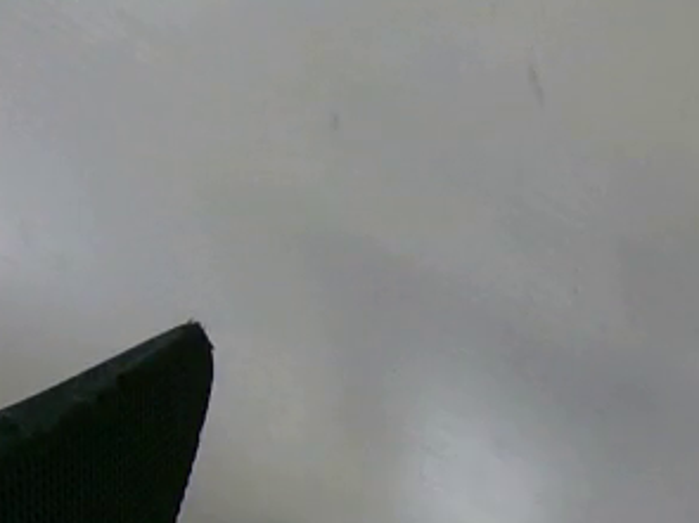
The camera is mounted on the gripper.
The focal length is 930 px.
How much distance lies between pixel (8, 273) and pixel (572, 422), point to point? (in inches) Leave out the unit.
8.3
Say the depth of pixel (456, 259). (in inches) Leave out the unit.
13.4
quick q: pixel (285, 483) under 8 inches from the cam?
No
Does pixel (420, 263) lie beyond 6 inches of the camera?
Yes
